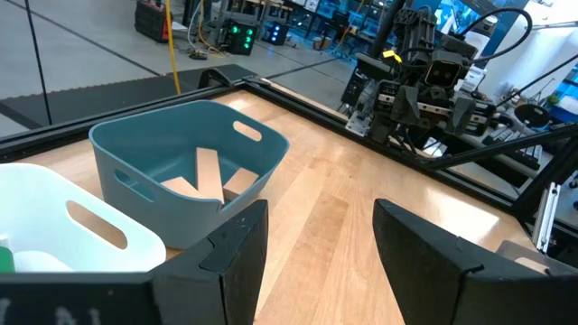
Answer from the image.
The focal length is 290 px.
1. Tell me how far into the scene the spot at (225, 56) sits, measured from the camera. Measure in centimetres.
419.7
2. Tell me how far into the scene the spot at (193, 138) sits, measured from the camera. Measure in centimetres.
41.8
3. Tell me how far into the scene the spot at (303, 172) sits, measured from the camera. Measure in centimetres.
50.5
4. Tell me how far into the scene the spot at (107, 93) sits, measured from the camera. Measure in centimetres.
230.3
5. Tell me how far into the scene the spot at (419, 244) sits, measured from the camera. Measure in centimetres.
7.3
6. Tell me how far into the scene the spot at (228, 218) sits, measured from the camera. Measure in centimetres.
32.2
